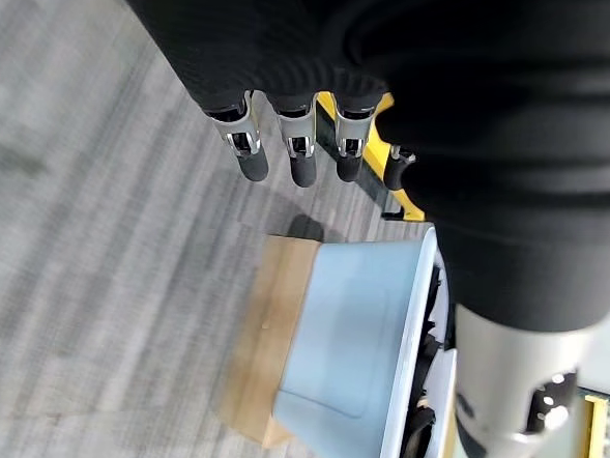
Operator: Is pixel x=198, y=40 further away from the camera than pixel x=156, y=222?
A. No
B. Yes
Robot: A
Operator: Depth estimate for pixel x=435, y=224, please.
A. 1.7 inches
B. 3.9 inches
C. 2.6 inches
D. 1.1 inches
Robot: C
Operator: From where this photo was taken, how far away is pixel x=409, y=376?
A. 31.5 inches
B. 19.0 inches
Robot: B
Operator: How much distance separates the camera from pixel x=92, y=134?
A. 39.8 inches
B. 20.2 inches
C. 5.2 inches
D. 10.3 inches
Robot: B
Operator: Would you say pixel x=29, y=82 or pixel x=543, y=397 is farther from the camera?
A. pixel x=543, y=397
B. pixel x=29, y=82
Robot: B
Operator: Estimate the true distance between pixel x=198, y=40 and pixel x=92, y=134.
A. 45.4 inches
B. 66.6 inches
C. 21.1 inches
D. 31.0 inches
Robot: C
